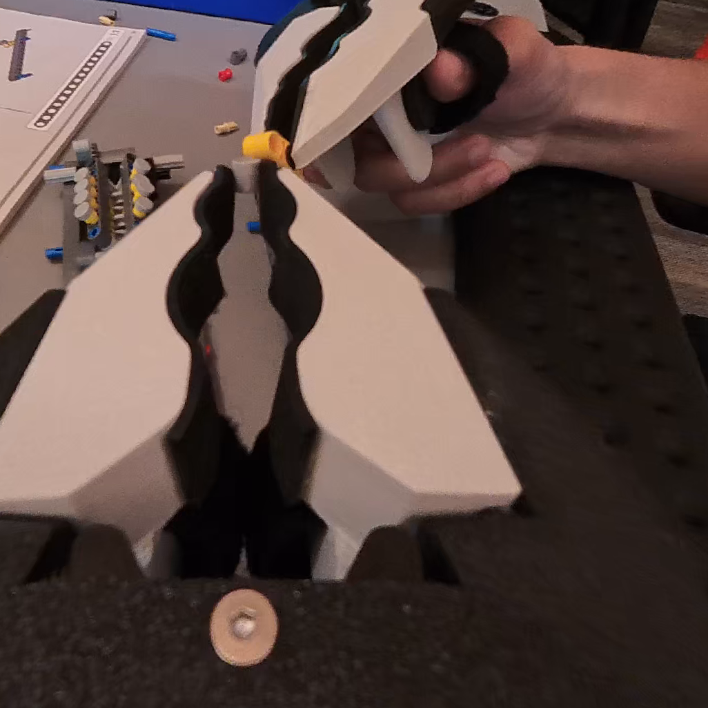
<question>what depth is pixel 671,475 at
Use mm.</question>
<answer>227 millimetres</answer>
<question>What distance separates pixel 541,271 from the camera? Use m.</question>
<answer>0.277 metres</answer>
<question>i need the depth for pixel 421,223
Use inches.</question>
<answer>12.2 inches</answer>
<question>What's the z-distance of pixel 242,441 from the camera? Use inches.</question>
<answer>8.4 inches</answer>
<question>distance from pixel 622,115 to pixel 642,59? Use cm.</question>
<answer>3.2 centimetres</answer>
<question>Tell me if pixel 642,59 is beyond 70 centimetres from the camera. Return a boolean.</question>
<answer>false</answer>
